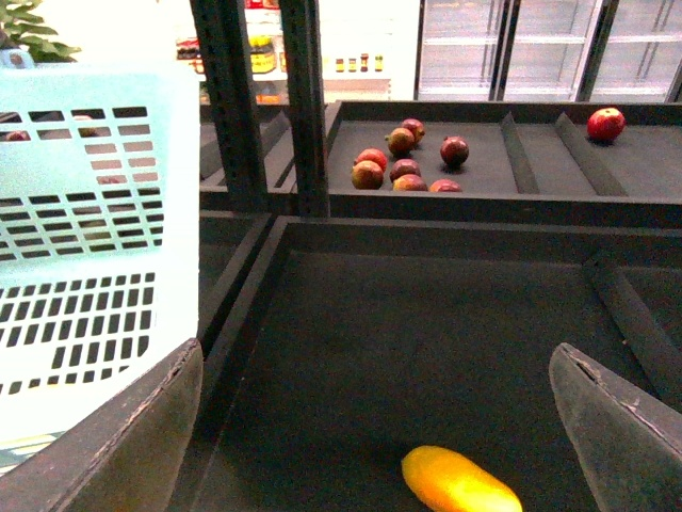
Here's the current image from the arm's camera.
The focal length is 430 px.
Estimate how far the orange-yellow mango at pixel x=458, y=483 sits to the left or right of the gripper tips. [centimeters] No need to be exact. 11 cm right.
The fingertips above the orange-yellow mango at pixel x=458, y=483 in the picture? Yes.
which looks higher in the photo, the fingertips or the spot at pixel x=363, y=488 The fingertips.
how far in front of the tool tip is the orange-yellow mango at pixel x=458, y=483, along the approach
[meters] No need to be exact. About 0.18 m.
